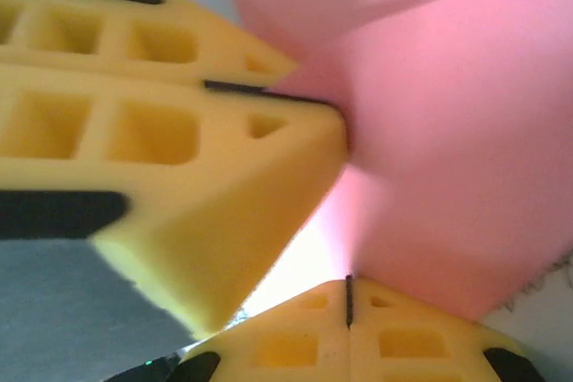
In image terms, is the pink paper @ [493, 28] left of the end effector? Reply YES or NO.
NO.
